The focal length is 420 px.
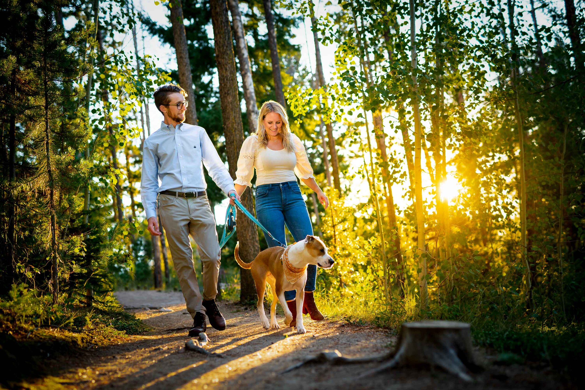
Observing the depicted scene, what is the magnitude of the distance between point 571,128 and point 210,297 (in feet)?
19.2

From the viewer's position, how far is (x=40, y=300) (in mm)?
4168

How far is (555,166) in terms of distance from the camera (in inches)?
269

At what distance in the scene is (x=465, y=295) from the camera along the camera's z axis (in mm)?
5316

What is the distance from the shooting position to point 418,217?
537cm

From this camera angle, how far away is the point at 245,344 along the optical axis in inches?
163

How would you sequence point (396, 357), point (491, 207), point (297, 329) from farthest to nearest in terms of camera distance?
point (491, 207) > point (297, 329) > point (396, 357)

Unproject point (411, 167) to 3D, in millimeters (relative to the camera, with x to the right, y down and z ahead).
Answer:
(1662, -391, 5895)

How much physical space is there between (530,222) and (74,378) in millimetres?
6764

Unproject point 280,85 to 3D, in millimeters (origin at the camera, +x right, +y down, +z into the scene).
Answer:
(-376, -3495, 13398)

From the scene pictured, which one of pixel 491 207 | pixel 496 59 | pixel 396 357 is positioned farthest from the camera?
pixel 491 207

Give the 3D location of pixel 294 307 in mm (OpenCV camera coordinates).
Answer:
(18, 1365, 5102)

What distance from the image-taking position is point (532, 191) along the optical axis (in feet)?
22.2

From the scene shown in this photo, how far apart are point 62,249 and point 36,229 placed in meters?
0.35

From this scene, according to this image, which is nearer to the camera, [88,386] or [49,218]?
[88,386]

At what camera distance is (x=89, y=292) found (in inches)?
251

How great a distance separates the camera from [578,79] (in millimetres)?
5871

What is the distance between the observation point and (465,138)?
5664 mm

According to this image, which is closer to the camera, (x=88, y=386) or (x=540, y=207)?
(x=88, y=386)

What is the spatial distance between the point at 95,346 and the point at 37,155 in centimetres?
222

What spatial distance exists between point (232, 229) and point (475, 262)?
9.82 ft

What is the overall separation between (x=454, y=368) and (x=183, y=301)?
10368 millimetres
